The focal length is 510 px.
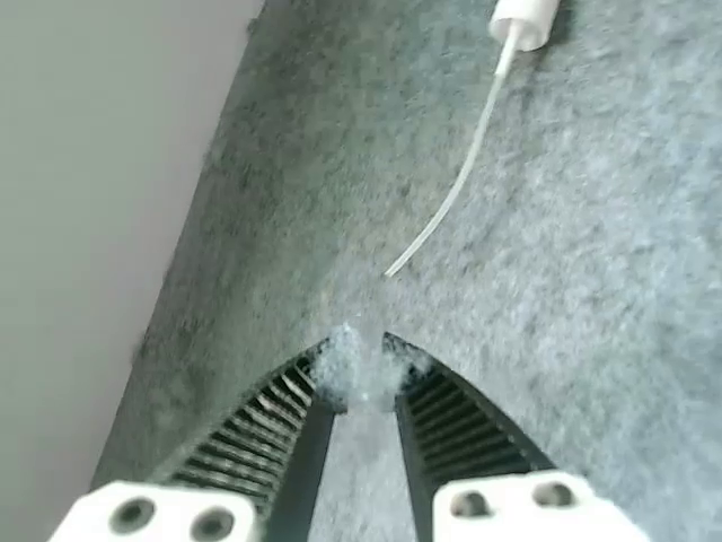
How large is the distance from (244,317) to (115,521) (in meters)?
0.24

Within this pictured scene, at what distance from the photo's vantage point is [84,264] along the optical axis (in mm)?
351

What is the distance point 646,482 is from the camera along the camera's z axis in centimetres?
15.8

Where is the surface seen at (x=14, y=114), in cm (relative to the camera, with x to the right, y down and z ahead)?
(-19.9, -9.0, 29.3)

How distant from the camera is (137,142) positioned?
34.4 centimetres

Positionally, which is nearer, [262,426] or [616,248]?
[262,426]

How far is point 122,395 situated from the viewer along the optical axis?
1.324ft

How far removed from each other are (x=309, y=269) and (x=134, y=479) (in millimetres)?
216

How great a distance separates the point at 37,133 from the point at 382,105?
208mm

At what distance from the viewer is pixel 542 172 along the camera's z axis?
0.20m

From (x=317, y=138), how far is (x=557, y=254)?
6.26 inches

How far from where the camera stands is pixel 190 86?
1.155ft

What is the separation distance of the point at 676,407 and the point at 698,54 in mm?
116

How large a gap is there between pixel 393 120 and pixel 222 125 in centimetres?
15.8

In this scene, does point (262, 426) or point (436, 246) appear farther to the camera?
point (436, 246)

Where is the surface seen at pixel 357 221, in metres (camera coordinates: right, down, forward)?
(-0.002, -0.025, 0.262)

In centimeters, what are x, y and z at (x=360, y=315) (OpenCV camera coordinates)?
(0.0, 2.2, 24.9)

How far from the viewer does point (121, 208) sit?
0.35m

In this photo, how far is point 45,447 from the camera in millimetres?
381

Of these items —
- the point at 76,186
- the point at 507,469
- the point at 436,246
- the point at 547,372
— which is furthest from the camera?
the point at 76,186

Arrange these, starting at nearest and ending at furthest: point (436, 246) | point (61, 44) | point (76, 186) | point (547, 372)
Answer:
point (547, 372) → point (436, 246) → point (61, 44) → point (76, 186)

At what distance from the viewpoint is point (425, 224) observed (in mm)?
233

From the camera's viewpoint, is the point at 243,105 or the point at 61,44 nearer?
the point at 61,44
